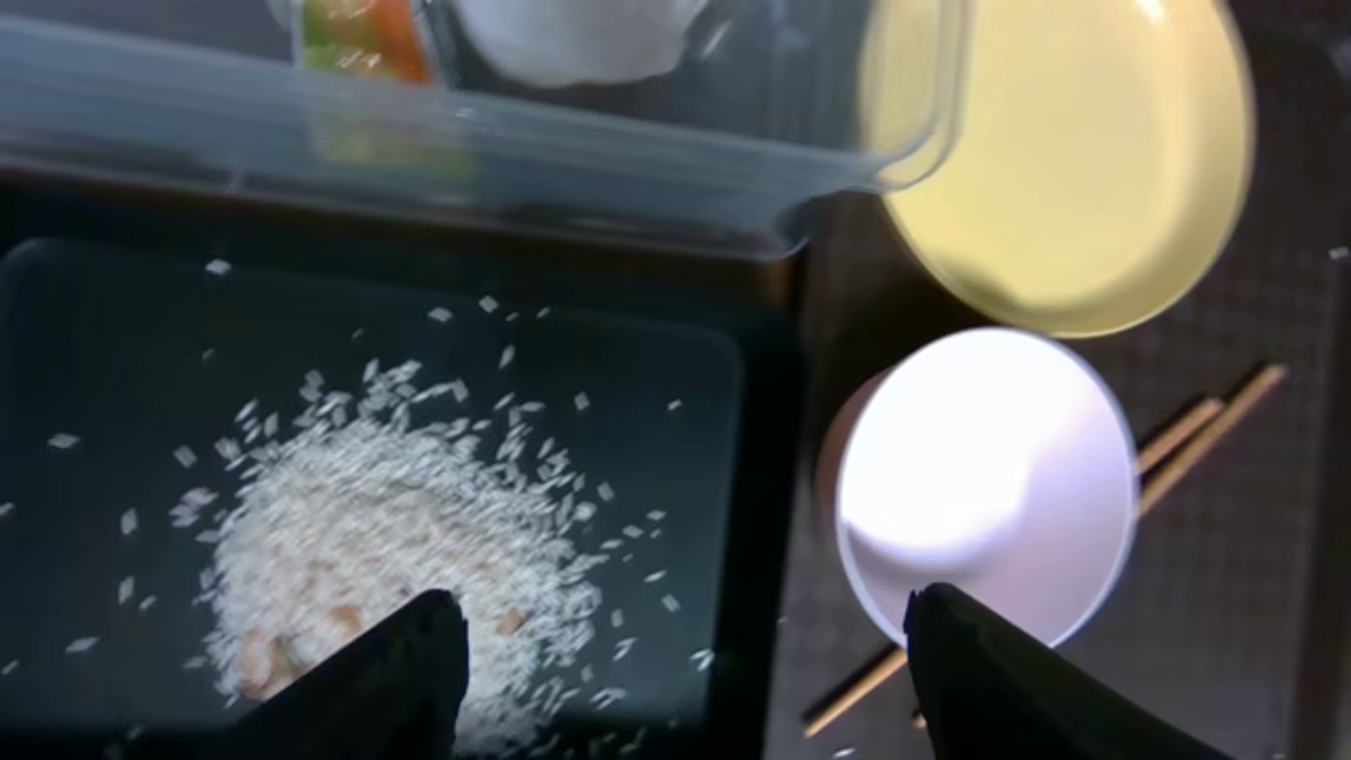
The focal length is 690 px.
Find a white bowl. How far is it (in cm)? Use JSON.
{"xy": [978, 454], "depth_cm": 28.4}
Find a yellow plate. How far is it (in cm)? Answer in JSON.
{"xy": [1067, 222], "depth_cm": 29.9}
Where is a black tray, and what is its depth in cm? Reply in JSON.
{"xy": [115, 307], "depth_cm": 21.9}
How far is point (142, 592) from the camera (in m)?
0.221
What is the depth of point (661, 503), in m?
0.261
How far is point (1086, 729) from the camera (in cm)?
5.7
